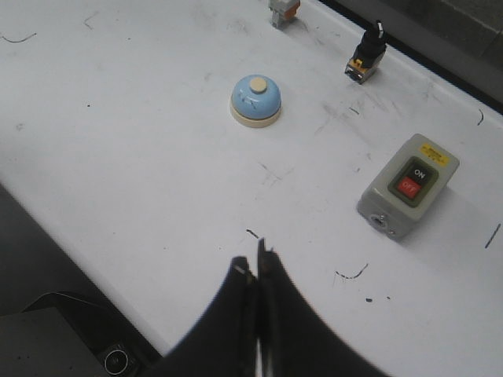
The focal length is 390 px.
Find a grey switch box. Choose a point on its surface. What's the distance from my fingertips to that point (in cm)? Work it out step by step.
Where the fingertips would meet: pixel (259, 285), depth ~ 11.7 cm
Grey switch box: pixel (395, 202), depth ~ 37.1 cm
Forward = object depth - fingertip depth = 37.1 - 11.7 = 25.4 cm
Right of the fingertips ~ 13.7 cm
Down from the fingertips ~ -1.0 cm
Distance = sqrt(forward**2 + right**2 + down**2) = sqrt(25.4**2 + 13.7**2 + (-1.0)**2) = 28.9 cm
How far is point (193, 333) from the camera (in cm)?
7.5
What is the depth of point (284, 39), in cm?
53.4
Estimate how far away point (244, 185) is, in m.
0.42
